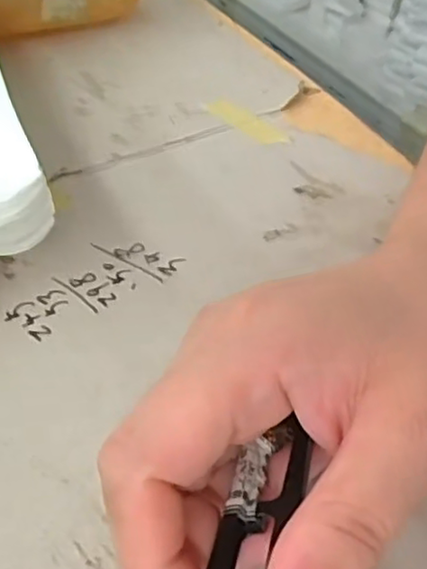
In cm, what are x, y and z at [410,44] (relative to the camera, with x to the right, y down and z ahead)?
(40.5, -48.9, 136.5)

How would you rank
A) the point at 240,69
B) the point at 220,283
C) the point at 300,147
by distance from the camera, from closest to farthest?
the point at 220,283, the point at 300,147, the point at 240,69

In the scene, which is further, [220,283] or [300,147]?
[300,147]

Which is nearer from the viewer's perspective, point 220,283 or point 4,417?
point 4,417

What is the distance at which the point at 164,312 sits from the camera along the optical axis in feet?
0.816

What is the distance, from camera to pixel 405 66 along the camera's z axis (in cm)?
140.0

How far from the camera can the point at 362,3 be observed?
5.403 feet

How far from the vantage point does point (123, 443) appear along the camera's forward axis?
0.142m

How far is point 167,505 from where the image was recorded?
140 millimetres

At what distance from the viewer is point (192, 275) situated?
0.263m

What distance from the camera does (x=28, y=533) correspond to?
191mm

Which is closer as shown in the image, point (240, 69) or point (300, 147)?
point (300, 147)

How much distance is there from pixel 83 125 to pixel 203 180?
0.068m

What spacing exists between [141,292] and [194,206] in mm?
56

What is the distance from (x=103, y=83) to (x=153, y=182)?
0.087 metres

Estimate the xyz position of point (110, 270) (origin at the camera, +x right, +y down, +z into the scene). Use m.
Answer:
(-0.040, -0.005, 0.263)

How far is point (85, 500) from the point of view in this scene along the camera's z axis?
0.197m

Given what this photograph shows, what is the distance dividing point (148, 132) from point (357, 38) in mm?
1445

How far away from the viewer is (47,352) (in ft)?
0.771

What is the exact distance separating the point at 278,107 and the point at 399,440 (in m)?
0.239

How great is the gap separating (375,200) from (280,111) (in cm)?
7.8

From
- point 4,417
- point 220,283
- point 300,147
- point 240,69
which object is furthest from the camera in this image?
point 240,69

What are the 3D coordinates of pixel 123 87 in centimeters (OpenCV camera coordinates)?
(-4.6, -10.2, 35.7)
